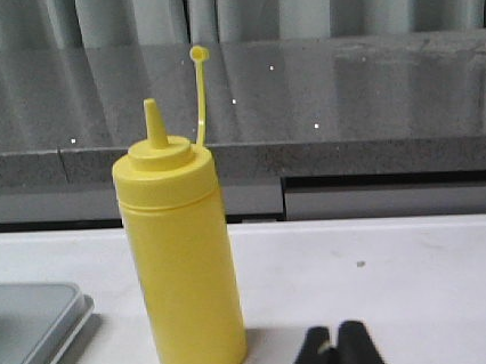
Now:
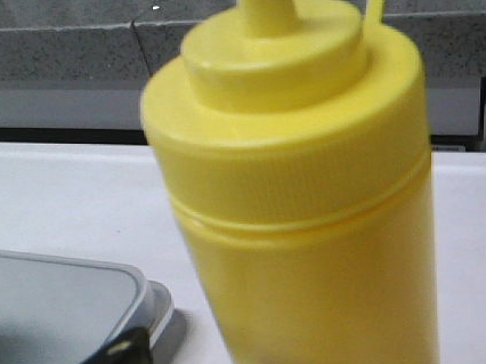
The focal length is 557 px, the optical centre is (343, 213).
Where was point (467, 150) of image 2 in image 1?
[277, 220]
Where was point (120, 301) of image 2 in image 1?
[63, 300]
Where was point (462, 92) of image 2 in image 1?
[270, 187]
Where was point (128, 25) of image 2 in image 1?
[56, 151]
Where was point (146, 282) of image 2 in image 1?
[80, 290]
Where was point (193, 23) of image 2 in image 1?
[101, 148]
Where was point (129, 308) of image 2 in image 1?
[70, 302]
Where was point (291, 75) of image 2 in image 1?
[165, 159]
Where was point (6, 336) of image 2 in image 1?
out of view
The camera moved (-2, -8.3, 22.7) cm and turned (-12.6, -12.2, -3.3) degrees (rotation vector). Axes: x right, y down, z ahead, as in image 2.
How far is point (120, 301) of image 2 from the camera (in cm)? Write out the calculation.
Same point in image 1: (63, 300)
Lens distortion: small
Corrected for the turn = (63, 300) rotated by (12.6, 12.2, 3.3) degrees = (200, 163)
Shift in y = 163 - 301 = -138 px
Pixels from centre = 163 - 213 = -50 px
Depth = (focal length * move down - pixels from centre * move ahead) / shift = (557 * (-8.3) - (-50) * 22.7) / (-138) = (-4623.1 - (-1135)) / (-138) = -3488.1 / (-138) = 25.3 cm
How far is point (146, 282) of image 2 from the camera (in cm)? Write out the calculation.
Same point in image 1: (80, 290)
Lens distortion: small
Corrected for the turn = (80, 290) rotated by (12.6, 12.2, 3.3) degrees = (214, 155)
Shift in y = 155 - 282 = -127 px
Pixels from centre = 155 - 213 = -58 px
Depth = (focal length * move down - pixels from centre * move ahead) / shift = (557 * (-8.3) - (-58) * 22.7) / (-127) = (-4623.1 - (-1316.6)) / (-127) = -3306.5 / (-127) = 26.0 cm
